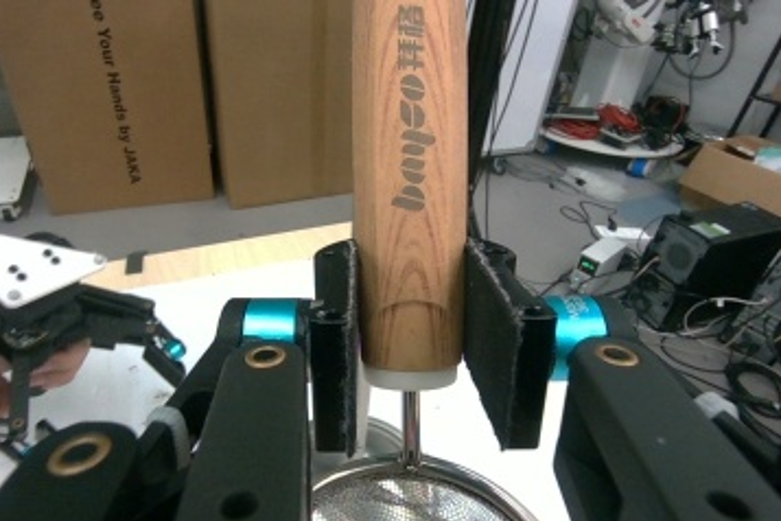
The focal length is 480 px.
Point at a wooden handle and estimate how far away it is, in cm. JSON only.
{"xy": [410, 47], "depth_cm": 9.4}
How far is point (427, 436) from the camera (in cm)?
43.6
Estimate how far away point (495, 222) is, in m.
2.19
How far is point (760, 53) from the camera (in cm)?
268.8
